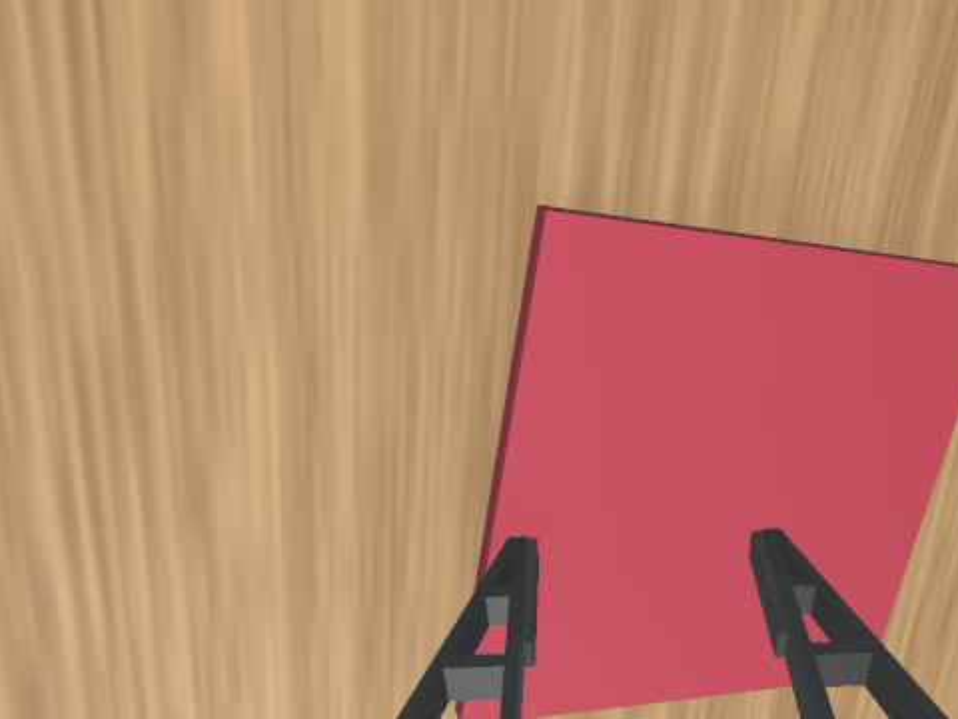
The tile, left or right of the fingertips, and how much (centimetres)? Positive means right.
1.4
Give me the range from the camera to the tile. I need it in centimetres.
14.9
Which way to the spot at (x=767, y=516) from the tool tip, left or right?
right
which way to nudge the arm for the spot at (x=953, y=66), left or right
right
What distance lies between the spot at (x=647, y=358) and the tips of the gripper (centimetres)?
3.1
